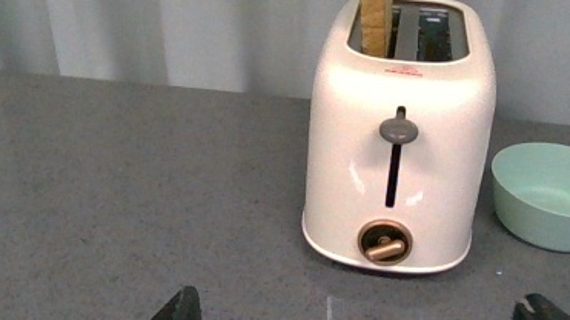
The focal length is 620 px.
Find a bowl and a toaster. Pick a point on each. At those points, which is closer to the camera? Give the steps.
Bowl: at (564, 197), depth ~ 57.5 cm
Toaster: at (400, 120), depth ~ 37.5 cm
Depths: 37.5 < 57.5
Closer to the camera: toaster
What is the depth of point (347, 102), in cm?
39.7
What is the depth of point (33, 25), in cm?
78.2
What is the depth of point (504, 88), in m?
0.72
